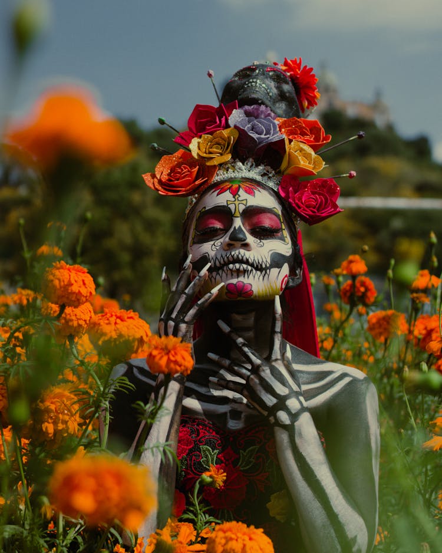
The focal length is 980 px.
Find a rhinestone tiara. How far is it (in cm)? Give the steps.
Location: (241, 173)
Edges: (190, 196), (272, 169)
Size in the image = √((272 − 190)² + (196 − 169)²) = 86 px
Real size ≈ 15.5 cm
Distance = focal length × real size / size in the image = 980 × 15.5 / 86 = 176.6 cm
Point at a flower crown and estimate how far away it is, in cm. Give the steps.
Location: (254, 151)
Edges: (155, 146), (360, 137)
Size in the image = √((360 − 155)² + (146 − 137)²) = 205 px
Real size ≈ 36.7 cm
Distance = focal length × real size / size in the image = 980 × 36.7 / 205 = 175.4 cm
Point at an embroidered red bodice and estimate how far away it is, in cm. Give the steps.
Location: (240, 476)
Edges: (181, 418), (300, 549)
Size in the image = √((300 − 181)² + (549 − 418)²) = 177 px
Real size ≈ 28.5 cm
Distance = focal length × real size / size in the image = 980 × 28.5 / 177 = 157.8 cm
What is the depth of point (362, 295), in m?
2.27
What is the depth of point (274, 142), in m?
1.73
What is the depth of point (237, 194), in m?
1.68
